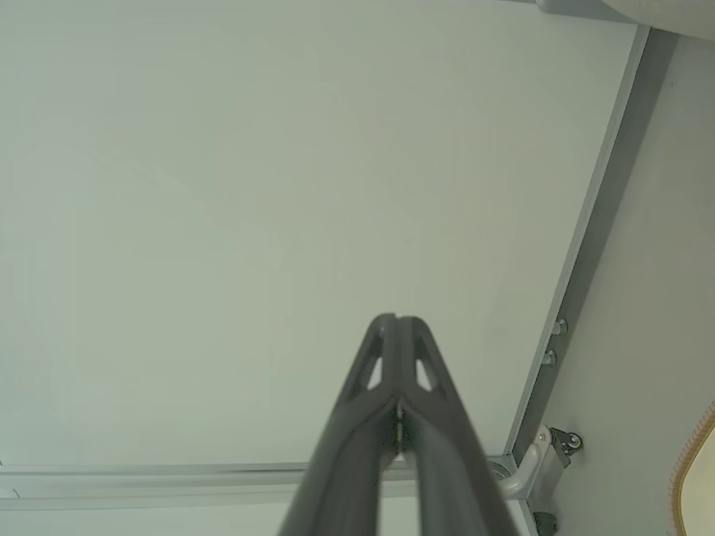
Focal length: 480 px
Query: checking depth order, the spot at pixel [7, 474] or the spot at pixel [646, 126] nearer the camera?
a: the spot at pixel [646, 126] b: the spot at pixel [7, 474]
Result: a
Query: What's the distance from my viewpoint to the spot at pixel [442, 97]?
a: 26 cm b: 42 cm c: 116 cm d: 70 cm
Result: d
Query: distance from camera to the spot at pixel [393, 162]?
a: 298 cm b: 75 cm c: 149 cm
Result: b
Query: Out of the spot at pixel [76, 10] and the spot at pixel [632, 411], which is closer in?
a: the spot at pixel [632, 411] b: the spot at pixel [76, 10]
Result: b
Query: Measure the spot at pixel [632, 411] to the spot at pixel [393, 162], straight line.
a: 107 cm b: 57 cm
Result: b
